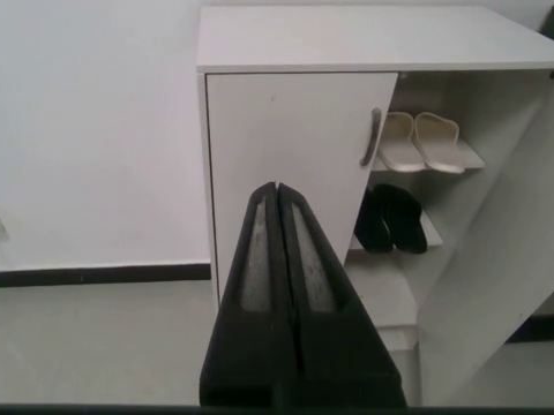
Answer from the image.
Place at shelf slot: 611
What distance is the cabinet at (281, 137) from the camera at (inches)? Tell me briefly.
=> 20.6 in from the camera.
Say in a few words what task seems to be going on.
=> Opening or closing a shoe cabinet
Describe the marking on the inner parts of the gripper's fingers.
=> Each dark finger has a long, tapered grey patch on it.
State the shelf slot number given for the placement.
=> The shelf slot number is 611.
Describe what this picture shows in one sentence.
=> A dark two-fingered gripper points at a white cabinet with a partly open compartment holding a pair of light shoes and a pair of black shoes on its shelves.
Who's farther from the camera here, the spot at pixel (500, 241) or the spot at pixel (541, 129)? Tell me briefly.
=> My answer is the spot at pixel (500, 241).
